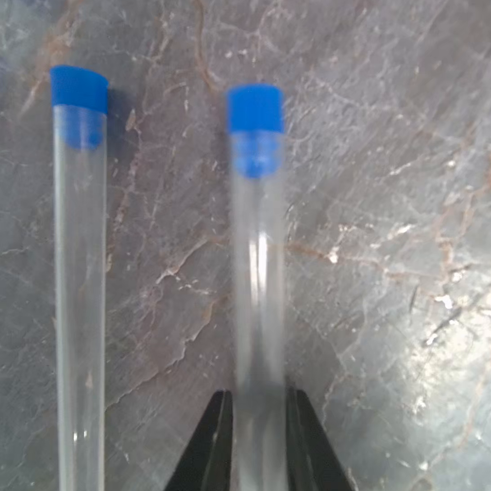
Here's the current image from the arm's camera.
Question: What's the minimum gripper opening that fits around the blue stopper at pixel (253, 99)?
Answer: 1.6 centimetres or so.

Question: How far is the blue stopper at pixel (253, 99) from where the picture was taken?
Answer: Its depth is about 8.9 centimetres.

